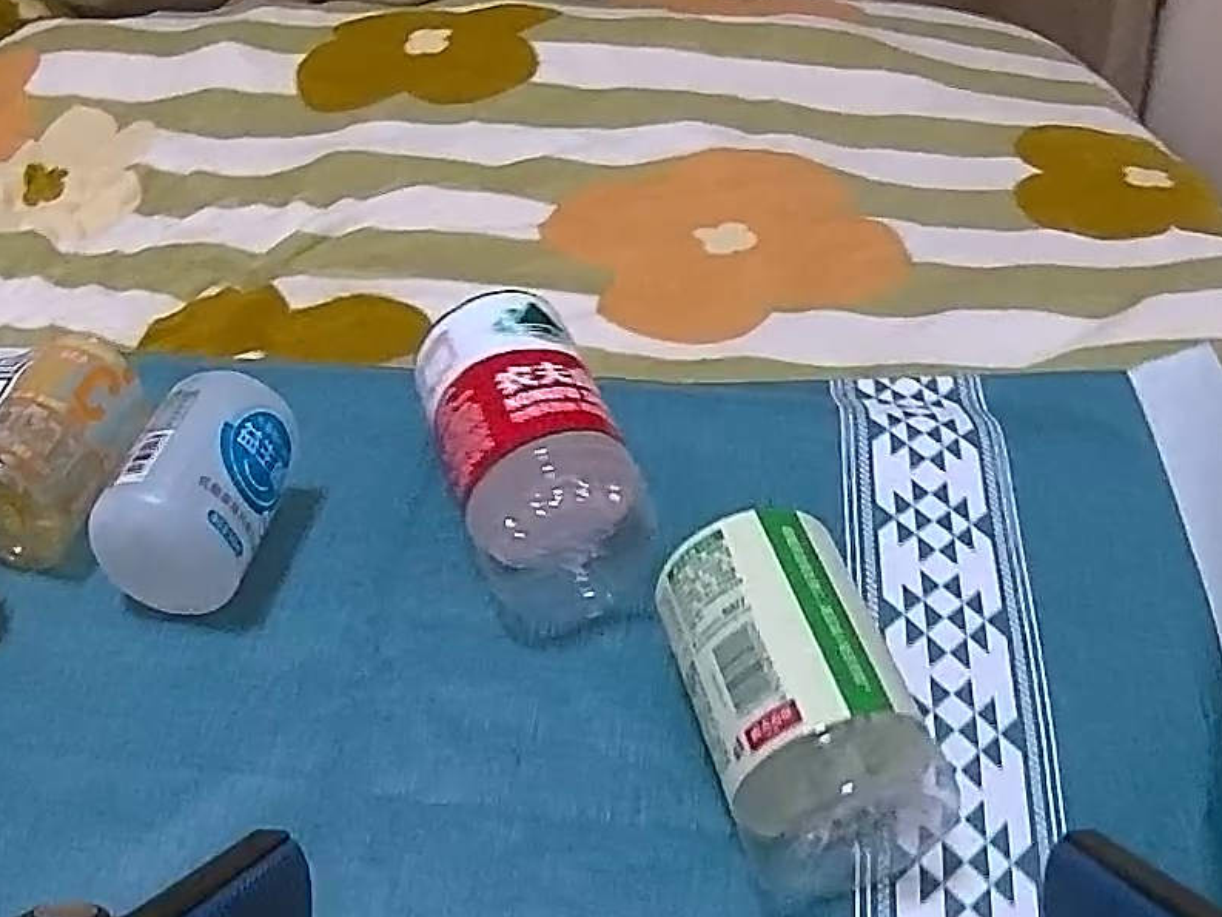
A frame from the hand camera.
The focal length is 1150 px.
> Set the gripper width for the green-labelled cup at (799, 672): how wide is it? (in inches) Digits only.
2.3
> Need to know the nearer one: the green-labelled cup at (799, 672) or the red-labelled cup at (537, 449).
green-labelled cup
> What would a ruler say the green-labelled cup at (799, 672) is, lengthwise? (in inches) Digits only.
4.7
